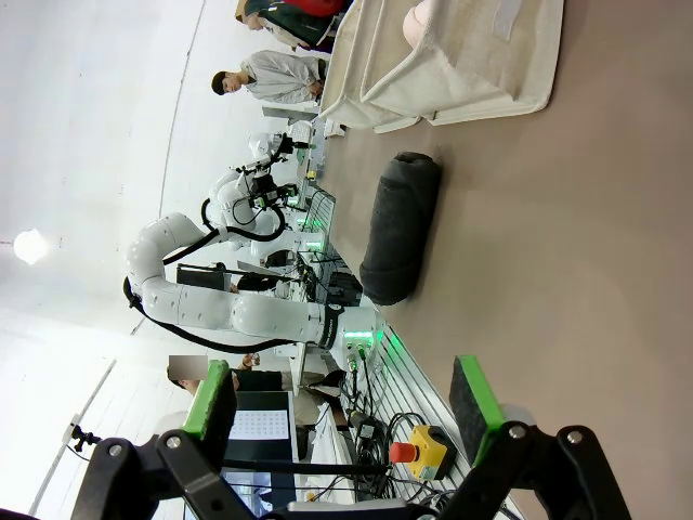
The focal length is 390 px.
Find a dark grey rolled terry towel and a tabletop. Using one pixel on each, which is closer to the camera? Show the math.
Dark grey rolled terry towel: at (400, 226), depth ≈ 50.6 cm
Tabletop: at (563, 272), depth ≈ 27.7 cm
Compare the depths: 27.7 < 50.6
Answer: tabletop
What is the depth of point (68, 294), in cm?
380.0
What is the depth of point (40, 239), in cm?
357.0
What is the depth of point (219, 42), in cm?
367.7
